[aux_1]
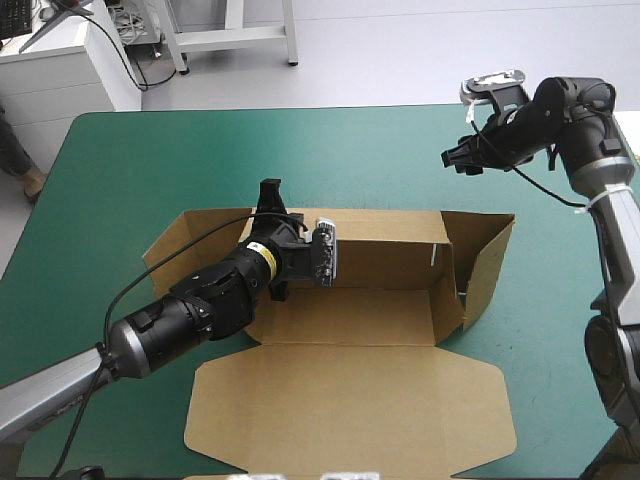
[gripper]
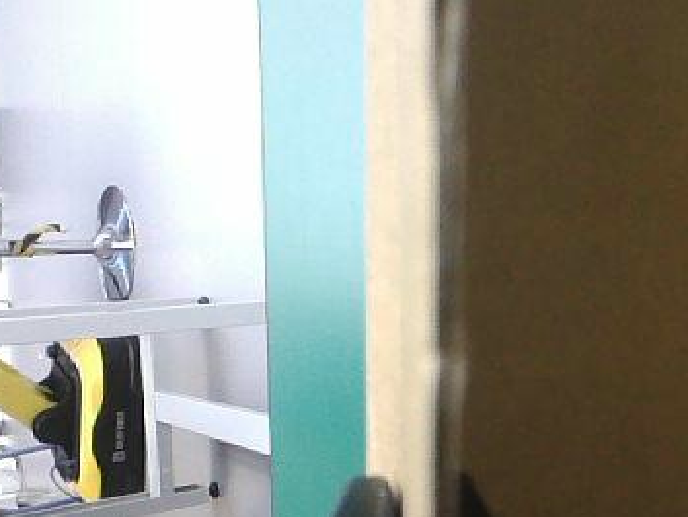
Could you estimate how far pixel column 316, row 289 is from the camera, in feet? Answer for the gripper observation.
1.8
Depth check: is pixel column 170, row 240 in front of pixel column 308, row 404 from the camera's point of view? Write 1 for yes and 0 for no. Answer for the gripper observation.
0
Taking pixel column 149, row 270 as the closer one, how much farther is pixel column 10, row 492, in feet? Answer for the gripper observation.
2.1
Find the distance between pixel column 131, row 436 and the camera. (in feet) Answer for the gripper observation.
12.0
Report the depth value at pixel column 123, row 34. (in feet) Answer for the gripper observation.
12.7
